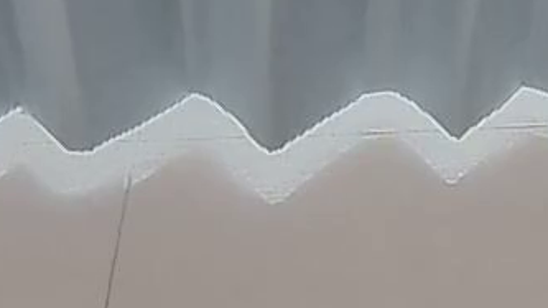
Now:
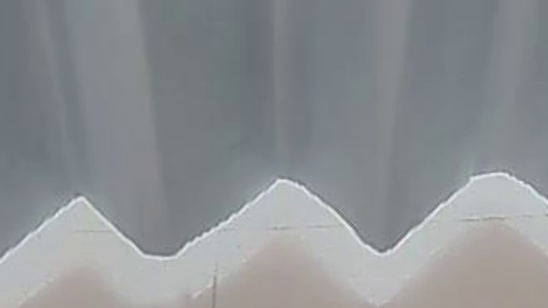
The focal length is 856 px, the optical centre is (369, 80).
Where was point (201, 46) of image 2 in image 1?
out of view
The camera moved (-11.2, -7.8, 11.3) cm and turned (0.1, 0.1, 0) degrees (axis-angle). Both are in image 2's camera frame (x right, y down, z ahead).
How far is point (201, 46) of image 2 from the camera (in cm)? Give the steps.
Same point in image 1: out of view, so can't triangulate
Estimated depth ≈ 68.6 cm
